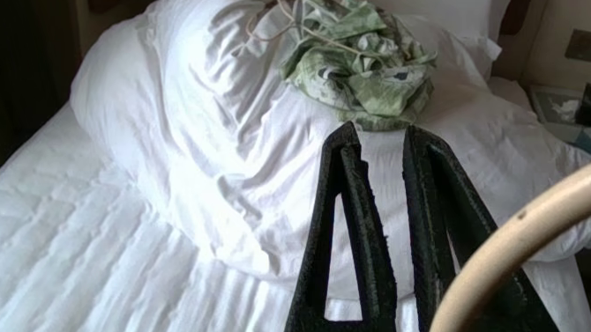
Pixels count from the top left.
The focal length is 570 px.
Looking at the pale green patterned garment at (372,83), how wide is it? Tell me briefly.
About 0.264 m across.
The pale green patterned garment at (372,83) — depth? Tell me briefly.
0.925 m from the camera.
